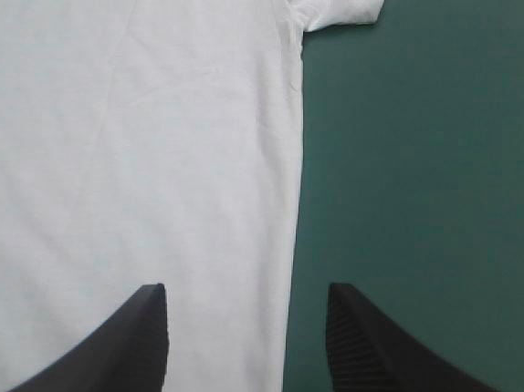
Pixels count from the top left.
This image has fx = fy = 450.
| TCP lateral offset to the T-shirt at pixel (112, 155) (cm; count right as positive) | -9.4 |
| forward reach from fingertips to the T-shirt at pixel (112, 155) (cm) | 22.0 |
